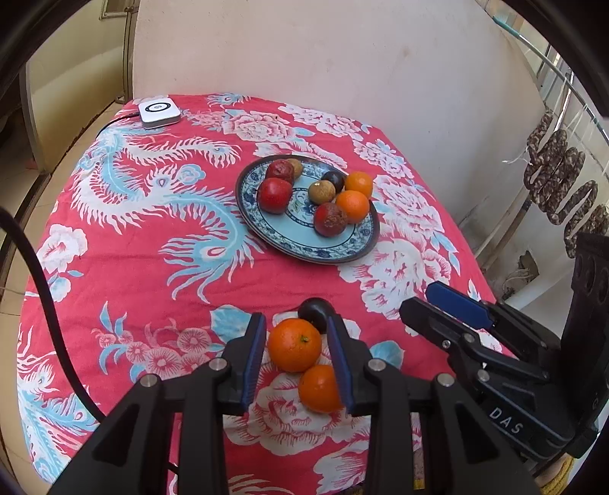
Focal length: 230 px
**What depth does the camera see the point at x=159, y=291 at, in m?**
0.145 m

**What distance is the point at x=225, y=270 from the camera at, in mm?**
170 mm

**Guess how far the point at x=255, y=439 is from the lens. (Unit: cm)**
11.1 cm

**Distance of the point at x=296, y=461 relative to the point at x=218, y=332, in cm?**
10.1 cm

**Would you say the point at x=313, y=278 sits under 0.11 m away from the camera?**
no

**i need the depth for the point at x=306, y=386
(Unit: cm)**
12.2 cm

